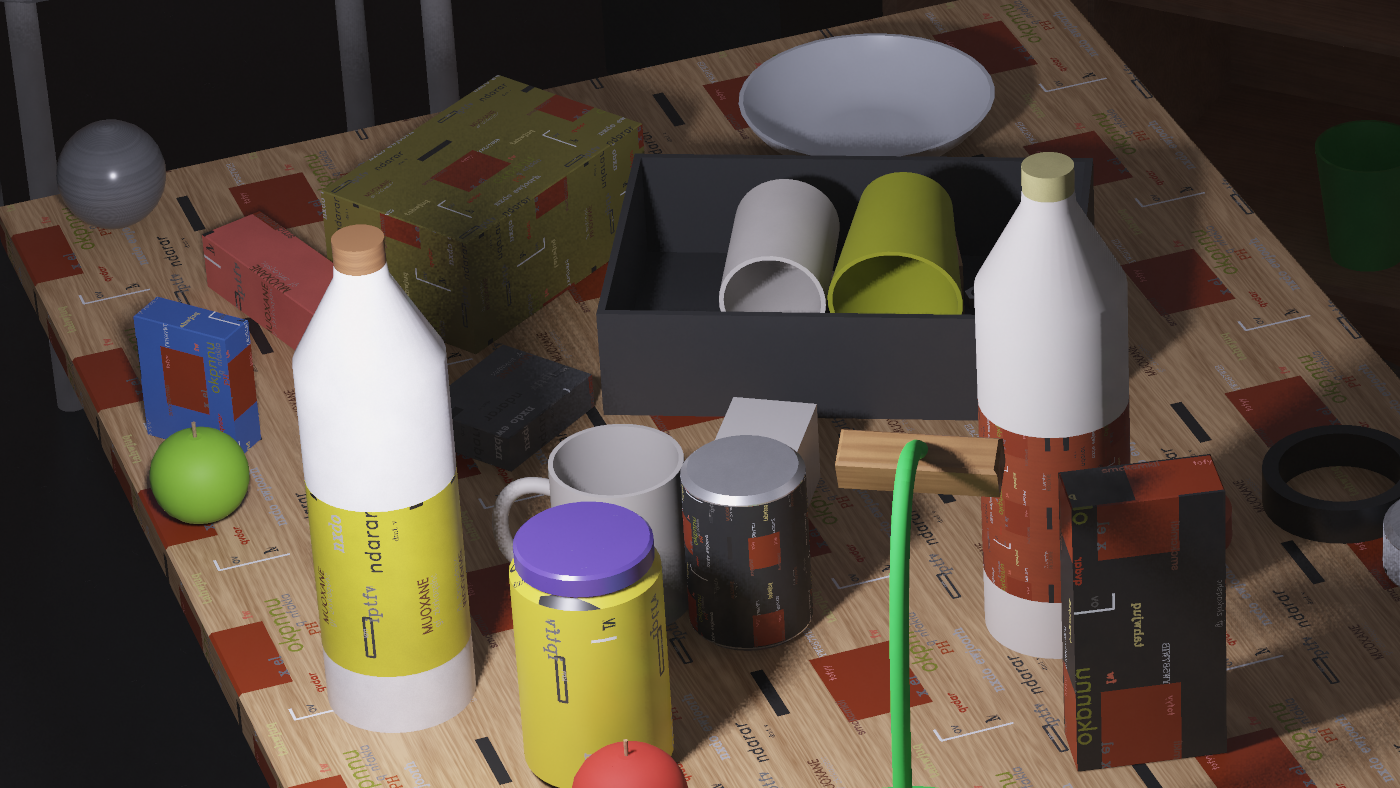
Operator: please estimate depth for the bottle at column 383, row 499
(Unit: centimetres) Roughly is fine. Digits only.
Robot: 333
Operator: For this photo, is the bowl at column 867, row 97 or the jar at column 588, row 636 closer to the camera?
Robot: jar
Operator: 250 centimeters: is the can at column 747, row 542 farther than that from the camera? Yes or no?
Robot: yes
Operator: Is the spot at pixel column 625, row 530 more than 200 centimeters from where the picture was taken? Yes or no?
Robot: yes
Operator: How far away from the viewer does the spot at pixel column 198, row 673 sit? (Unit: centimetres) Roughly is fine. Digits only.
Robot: 508
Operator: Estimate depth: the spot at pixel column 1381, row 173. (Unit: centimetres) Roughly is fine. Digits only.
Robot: 498
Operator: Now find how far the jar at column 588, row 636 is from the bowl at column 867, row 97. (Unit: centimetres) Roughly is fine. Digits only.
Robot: 82
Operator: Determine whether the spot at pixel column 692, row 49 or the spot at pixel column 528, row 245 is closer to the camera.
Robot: spot at pixel column 528, row 245
